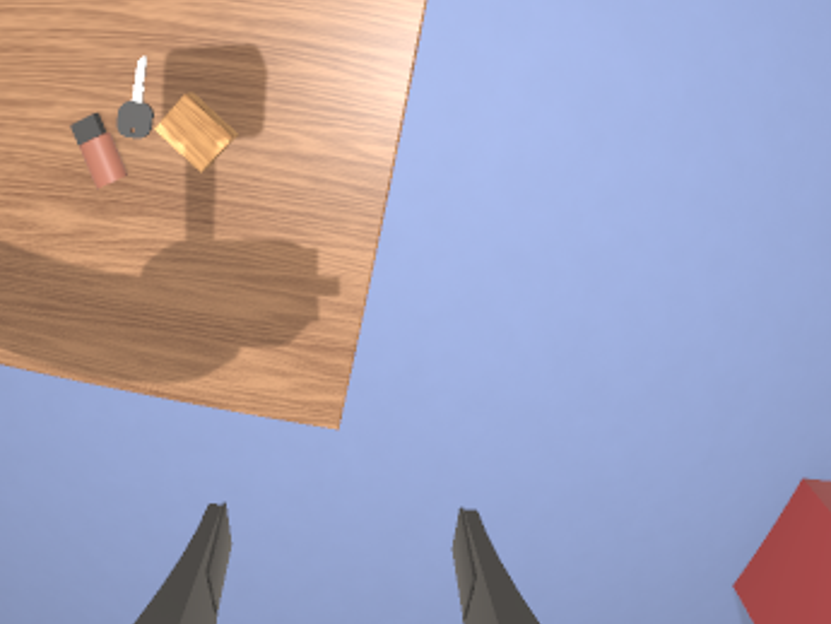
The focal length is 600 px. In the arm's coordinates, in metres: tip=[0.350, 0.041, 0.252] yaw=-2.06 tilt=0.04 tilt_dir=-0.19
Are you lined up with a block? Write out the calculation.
Block: pixel (196, 131)
Spot straight below the gripper: (354, 218)
Gap right in the picture ~ -0.096 m
Gap up in the picture ~ 0.061 m
Picture right, in the arm's axes = (cos(yaw), sin(yaw)) = (cos(-2.06), sin(-2.06)) = (-0.470, -0.883)
Picture up, in the arm's axes = (-sin(yaw), cos(yaw)) = (0.883, -0.470)
Move = gap right * picture right + gap up * picture up = -0.096 * (-0.470, -0.883) + 0.061 * (0.883, -0.470) = (0.099, 0.056) m
New position = tip + move = (0.350, 0.041) + (0.099, 0.056) = (0.449, 0.097) m
Distance to move = sqrt(0.099**2 + 0.056**2) = 0.114 m
Lined up (within 0.02 m)? 0.114 >= 0.02, so no
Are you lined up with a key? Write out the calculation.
Key: pixel (136, 109)
Spot straight below the gripper: (354, 218)
Gap right in the picture ~ -0.140 m
Gap up in the picture ~ 0.076 m
Picture right, in the arm's axes = (cos(yaw), sin(yaw)) = (cos(-2.06), sin(-2.06)) = (-0.470, -0.883)
Picture up, in the arm's axes = (-sin(yaw), cos(yaw)) = (0.883, -0.470)
Move = gap right * picture right + gap up * picture up = -0.140 * (-0.470, -0.883) + 0.076 * (0.883, -0.470) = (0.133, 0.088) m
New position = tip + move = (0.350, 0.041) + (0.133, 0.088) = (0.483, 0.129) m
Distance to move = sqrt(0.133**2 + 0.088**2) = 0.159 m
Lined up (within 0.02 m)? 0.159 >= 0.02, so no
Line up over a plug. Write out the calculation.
Plug: pixel (97, 150)
Spot straight below the gripper: (354, 218)
Gap right in the picture ~ -0.163 m
Gap up in the picture ~ 0.053 m
Picture right, in the arm's axes = (cos(yaw), sin(yaw)) = (cos(-2.06), sin(-2.06)) = (-0.470, -0.883)
Picture up, in the arm's axes = (-sin(yaw), cos(yaw)) = (0.883, -0.470)
Move = gap right * picture right + gap up * picture up = -0.163 * (-0.470, -0.883) + 0.053 * (0.883, -0.470) = (0.123, 0.119) m
New position = tip + move = (0.350, 0.041) + (0.123, 0.119) = (0.473, 0.160) m
Distance to move = sqrt(0.123**2 + 0.119**2) = 0.171 m
Lined up before the move (within 0.02 m)? 0.171 >= 0.02, so no
